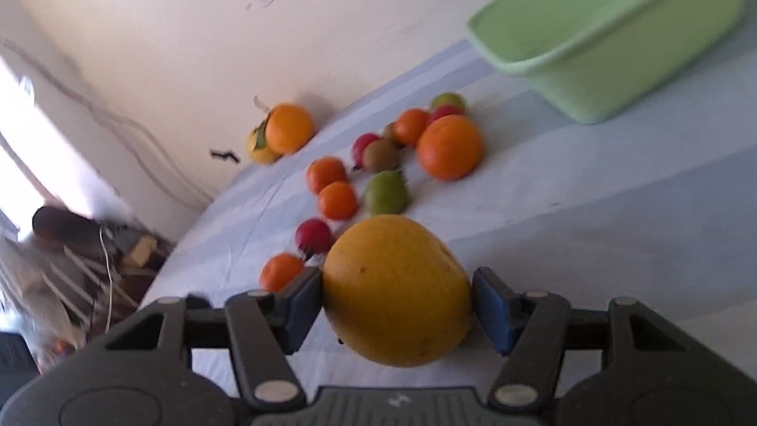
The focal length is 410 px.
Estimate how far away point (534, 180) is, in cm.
18.8
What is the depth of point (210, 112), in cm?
74.5
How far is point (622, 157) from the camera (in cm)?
15.6
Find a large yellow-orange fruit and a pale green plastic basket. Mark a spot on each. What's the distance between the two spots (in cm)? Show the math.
Large yellow-orange fruit: at (397, 300), depth ≈ 11.6 cm
Pale green plastic basket: at (618, 13), depth ≈ 12.6 cm
Difference across the image ≈ 12.8 cm
Depth difference = 12.6 − 11.6 = 1.0 cm
Straight-line distance = √(difference across the image² + depth difference²) = √(12.8² + 1.0²) = 12.8 cm
